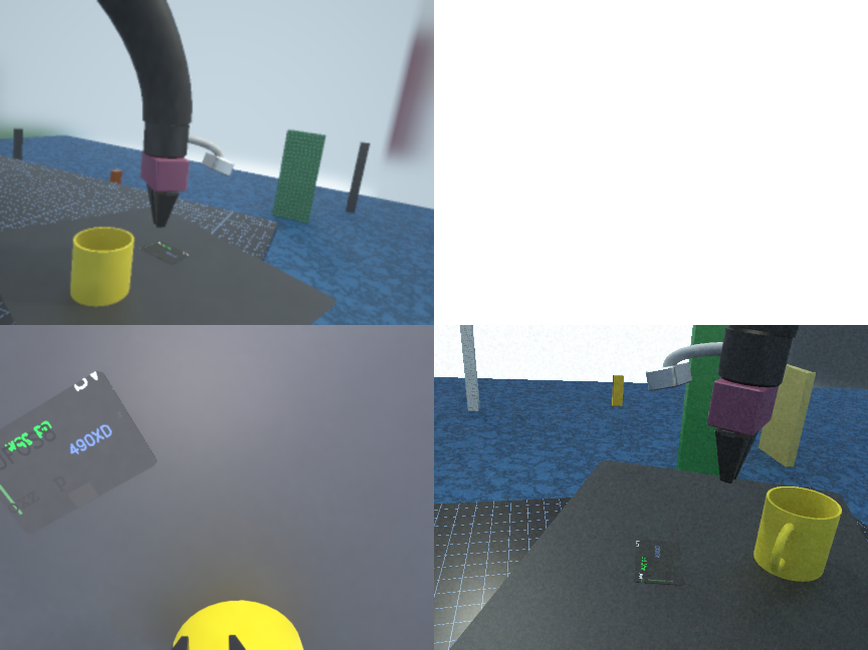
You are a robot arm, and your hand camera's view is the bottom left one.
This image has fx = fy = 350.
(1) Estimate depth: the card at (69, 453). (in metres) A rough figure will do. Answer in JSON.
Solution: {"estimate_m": 0.18}
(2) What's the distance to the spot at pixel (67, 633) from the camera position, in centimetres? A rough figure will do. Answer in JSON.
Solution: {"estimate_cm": 22}
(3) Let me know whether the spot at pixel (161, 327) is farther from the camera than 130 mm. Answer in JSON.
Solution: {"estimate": true}
